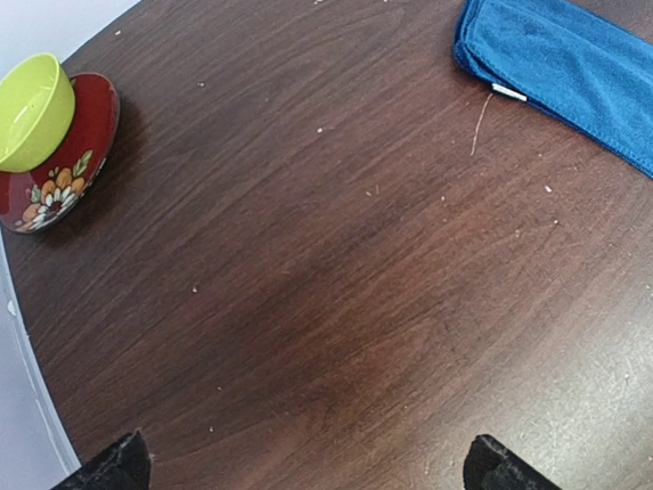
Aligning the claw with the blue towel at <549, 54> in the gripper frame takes 18.3cm to the right and 14.1cm up.
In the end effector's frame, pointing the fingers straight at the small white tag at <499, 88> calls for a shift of 12.8cm to the right and 10.5cm up.
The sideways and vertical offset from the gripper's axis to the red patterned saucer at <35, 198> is 23.4cm to the left and 2.6cm up.
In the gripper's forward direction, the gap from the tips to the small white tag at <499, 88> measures 18.1cm.
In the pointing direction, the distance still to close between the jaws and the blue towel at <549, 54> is 20.2cm.
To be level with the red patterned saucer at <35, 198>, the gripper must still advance 20.8cm.
